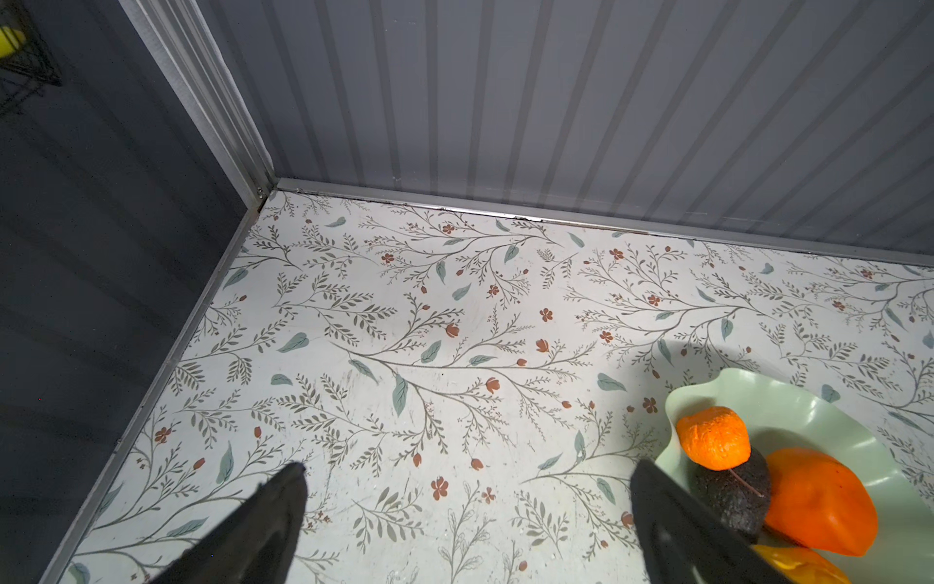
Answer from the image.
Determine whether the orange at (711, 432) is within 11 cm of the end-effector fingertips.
Nope
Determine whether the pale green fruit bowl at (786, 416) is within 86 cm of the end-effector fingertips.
Yep
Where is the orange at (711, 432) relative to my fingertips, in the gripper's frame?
Right by 20.6 cm, down by 13.3 cm, forward by 13.0 cm
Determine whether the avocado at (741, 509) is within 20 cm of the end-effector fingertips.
Nope
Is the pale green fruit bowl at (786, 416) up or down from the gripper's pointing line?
Down
